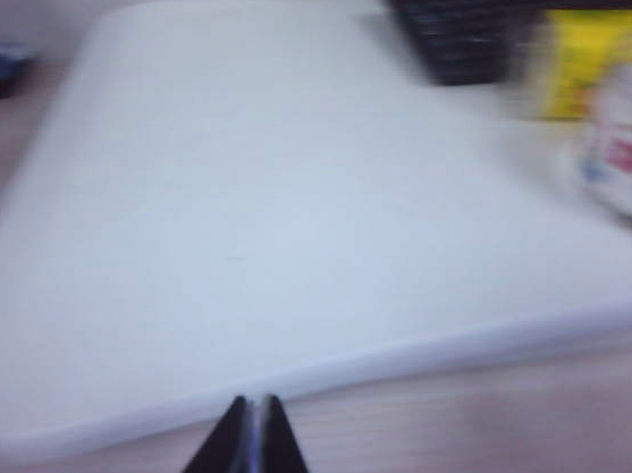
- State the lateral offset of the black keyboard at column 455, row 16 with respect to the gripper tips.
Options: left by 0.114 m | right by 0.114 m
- right by 0.114 m
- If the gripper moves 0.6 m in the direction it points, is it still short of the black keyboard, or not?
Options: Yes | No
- No
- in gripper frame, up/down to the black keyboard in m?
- Up by 0.015 m
